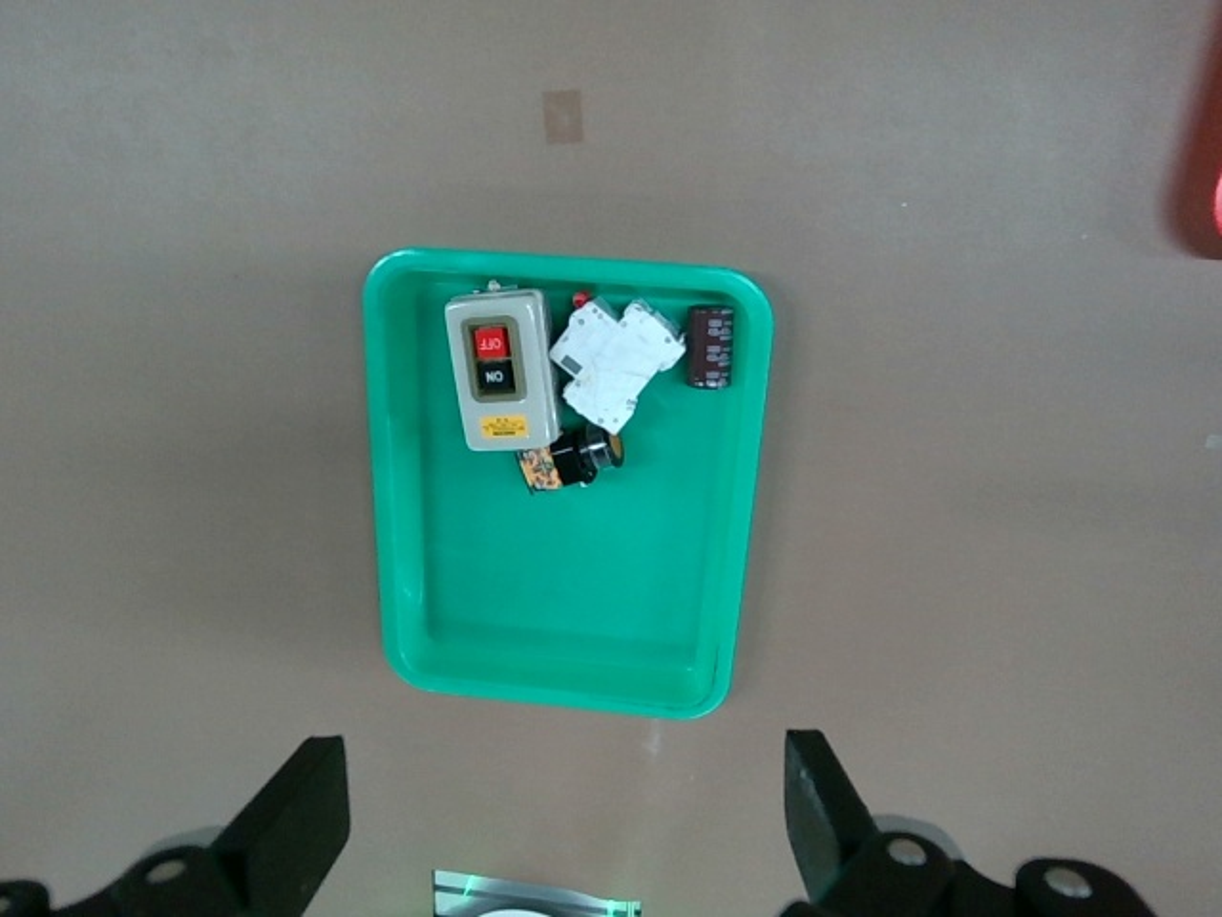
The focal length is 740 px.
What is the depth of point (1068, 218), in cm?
44.3
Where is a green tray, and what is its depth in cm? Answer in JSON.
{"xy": [571, 612], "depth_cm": 57.1}
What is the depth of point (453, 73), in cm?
45.2
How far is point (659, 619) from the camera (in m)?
0.564
